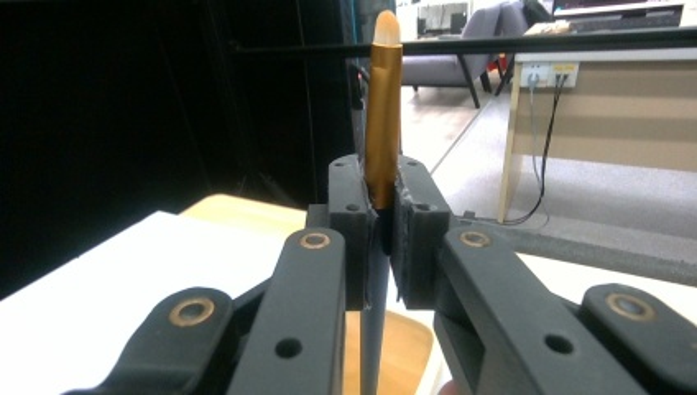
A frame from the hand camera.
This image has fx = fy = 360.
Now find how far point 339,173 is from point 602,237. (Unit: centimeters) ~170.9 cm
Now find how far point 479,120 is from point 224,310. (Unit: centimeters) ~308.4 cm
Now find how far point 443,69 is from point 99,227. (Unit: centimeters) ~285.1 cm
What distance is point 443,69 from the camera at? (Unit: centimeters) ~312.7 cm
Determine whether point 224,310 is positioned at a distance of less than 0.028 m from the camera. Nope
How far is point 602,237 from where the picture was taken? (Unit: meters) ~1.448 m
